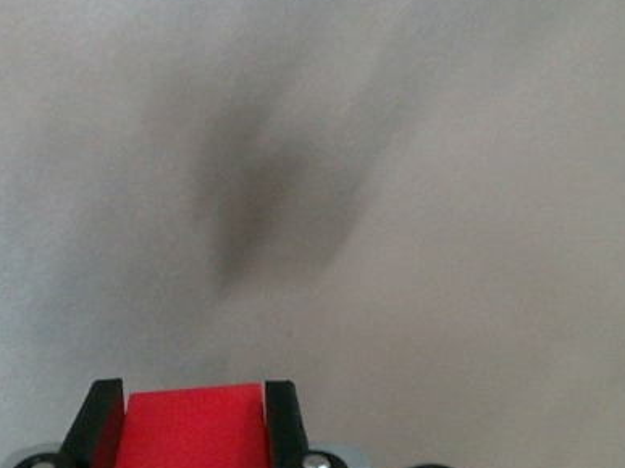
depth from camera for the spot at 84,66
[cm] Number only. 18.1
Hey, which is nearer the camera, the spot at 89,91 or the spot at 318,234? spot at 89,91
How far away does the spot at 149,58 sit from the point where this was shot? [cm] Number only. 18.5
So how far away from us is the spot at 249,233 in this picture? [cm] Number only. 21.5
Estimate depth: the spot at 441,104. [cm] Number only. 21.3
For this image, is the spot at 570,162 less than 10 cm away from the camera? No.
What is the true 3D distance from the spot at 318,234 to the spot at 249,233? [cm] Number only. 2.5
